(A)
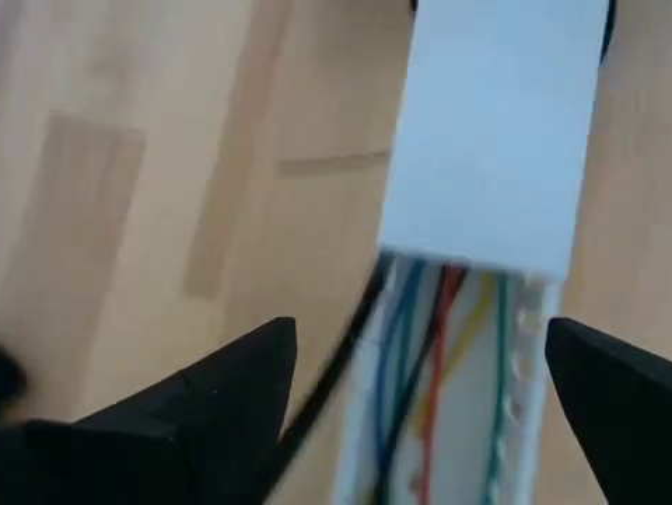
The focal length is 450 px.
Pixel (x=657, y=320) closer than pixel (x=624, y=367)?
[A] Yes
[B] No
[B]
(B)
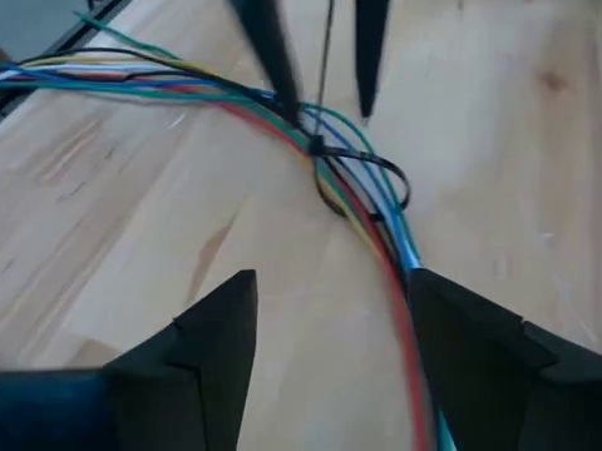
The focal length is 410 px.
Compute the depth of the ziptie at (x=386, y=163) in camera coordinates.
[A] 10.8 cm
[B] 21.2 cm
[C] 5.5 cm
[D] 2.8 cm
[B]
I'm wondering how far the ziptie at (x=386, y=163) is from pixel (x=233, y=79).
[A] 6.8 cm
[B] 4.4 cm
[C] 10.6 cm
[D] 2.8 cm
[C]
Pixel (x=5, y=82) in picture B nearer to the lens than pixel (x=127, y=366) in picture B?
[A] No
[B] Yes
[A]
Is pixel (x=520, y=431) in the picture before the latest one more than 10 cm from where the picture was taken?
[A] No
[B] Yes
[B]
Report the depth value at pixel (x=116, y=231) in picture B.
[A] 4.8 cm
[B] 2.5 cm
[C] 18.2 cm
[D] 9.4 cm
[C]
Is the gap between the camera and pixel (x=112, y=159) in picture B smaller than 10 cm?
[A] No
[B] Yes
[A]
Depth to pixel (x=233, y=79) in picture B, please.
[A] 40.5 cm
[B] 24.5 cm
[B]
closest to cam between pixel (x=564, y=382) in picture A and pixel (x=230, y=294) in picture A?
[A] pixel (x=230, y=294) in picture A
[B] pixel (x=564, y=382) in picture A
[B]
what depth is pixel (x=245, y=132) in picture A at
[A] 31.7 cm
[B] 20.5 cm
[B]
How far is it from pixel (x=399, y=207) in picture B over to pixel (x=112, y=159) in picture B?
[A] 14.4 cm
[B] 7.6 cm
[A]
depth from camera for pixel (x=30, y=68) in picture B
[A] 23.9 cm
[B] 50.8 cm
[A]
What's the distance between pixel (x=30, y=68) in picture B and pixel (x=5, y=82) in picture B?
1.6 cm.
